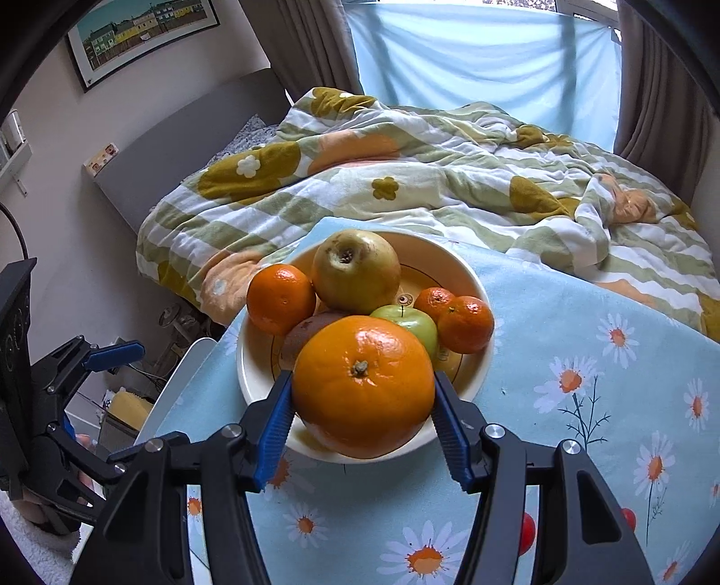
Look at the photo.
is the spot at 573,309 more distant from the lens than the spot at 385,357
Write 1 for yes and 0 for no. 1
Does the spot at 362,442 lie farther from the camera than the spot at 209,252? Write 1 for yes and 0 for no. 0
distance camera the spot at 341,312
I need it in cm. Tell me briefly. Roughly 20.9 cm from the viewpoint.
camera to the spot at 587,307 distance pls
I need it in cm. Answer in a sentence. I'd say 19.3 cm.
Depth estimate for the spot at 407,403, please. I need it in cm. Tell me briefly. Roughly 8.9 cm.
The spot at 587,307 from the spot at 573,309, distance? I need it in cm. Answer in a sentence. My estimate is 1.8 cm.
Distance between the spot at 407,403 and the spot at 341,312 please
I need it in cm. Answer in a sentence. My estimate is 12.7 cm.
